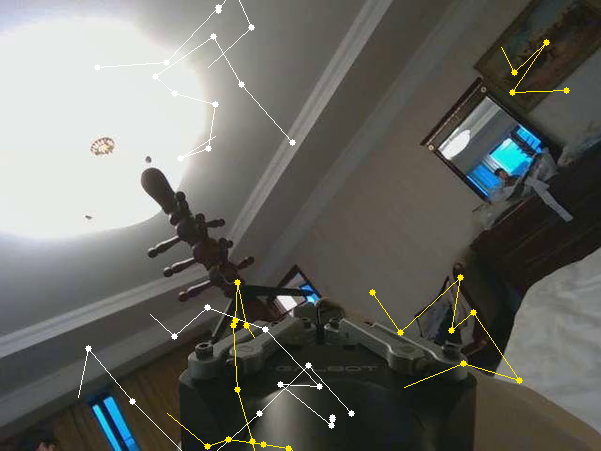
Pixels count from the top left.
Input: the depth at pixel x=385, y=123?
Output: Roughly 12.5 ft.
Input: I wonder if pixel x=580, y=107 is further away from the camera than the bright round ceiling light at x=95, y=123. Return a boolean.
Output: true
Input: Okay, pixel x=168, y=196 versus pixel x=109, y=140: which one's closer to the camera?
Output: Pixel x=168, y=196, it seems.
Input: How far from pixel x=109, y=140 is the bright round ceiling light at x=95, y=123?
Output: 0.5 ft or so.
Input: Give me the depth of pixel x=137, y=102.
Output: I'd estimate 6.5 ft.
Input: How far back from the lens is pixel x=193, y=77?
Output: Around 7.0 ft.
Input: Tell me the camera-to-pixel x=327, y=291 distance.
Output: I'd say 15.6 ft.
